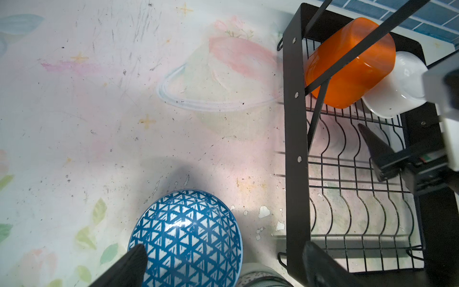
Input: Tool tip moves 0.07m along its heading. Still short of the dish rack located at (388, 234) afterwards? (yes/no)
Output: Yes.
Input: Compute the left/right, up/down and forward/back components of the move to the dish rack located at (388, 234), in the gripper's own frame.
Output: In the tool frame, the offset from the fingertips to the dish rack located at (388, 234) is 0.305m right, 0.171m down and 0.140m forward.
